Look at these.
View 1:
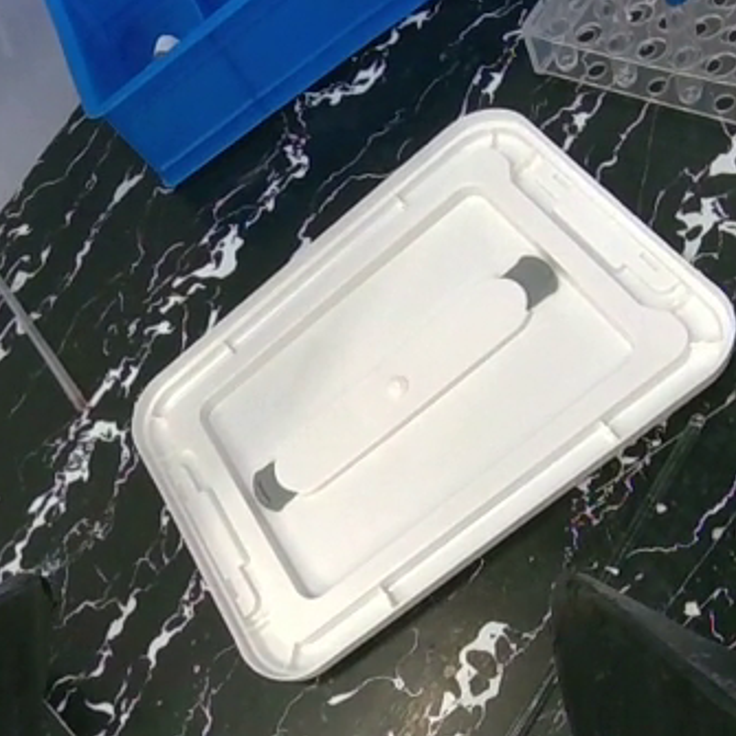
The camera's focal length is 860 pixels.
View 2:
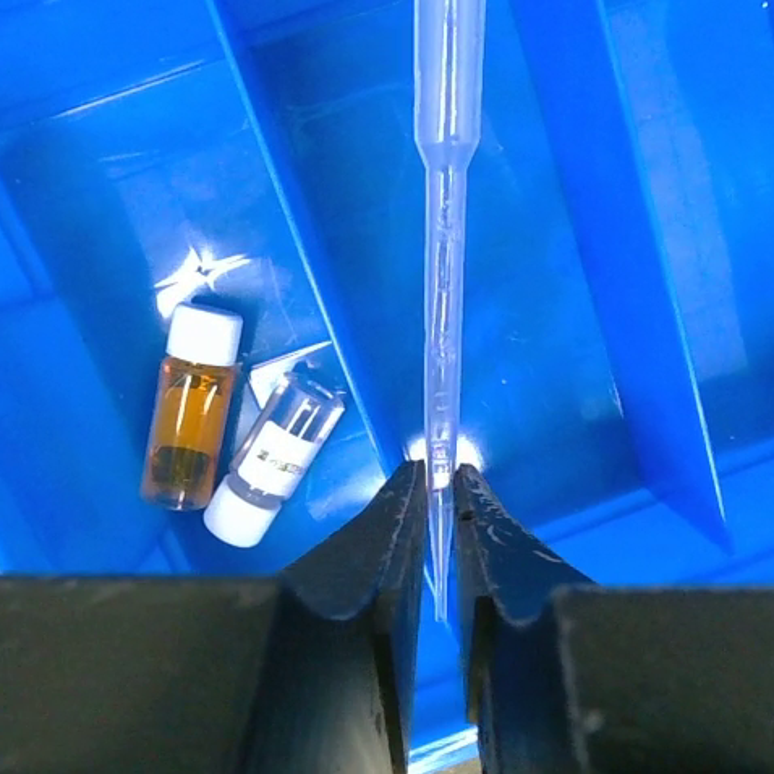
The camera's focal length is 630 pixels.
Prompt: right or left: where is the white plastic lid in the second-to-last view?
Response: right

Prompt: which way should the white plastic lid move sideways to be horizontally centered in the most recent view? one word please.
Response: right

